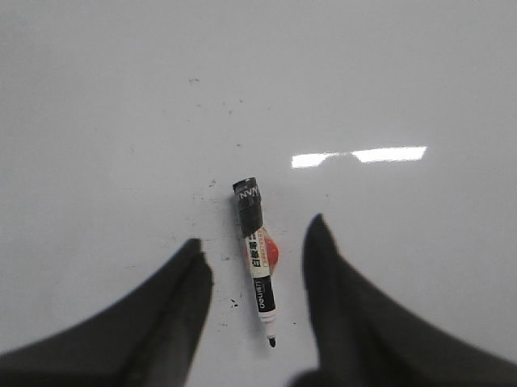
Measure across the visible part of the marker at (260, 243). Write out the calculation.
Physical size ≈ 11.7 cm
Edges: (247, 178), (275, 318)
Apparent size = √((275 - 247)² + (318 - 178)²) = 143 px
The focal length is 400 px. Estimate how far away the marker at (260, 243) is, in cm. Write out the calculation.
Depth = focal length × physical size / apparent size = 400 × 11.7 / 143 = 32.7 cm
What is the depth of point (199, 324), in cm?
10.6
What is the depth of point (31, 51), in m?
0.352
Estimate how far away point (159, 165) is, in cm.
35.1
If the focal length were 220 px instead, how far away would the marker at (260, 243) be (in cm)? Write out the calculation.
Depth = focal length × physical size / apparent size = 220 × 11.7 / 143 = 18.0 cm
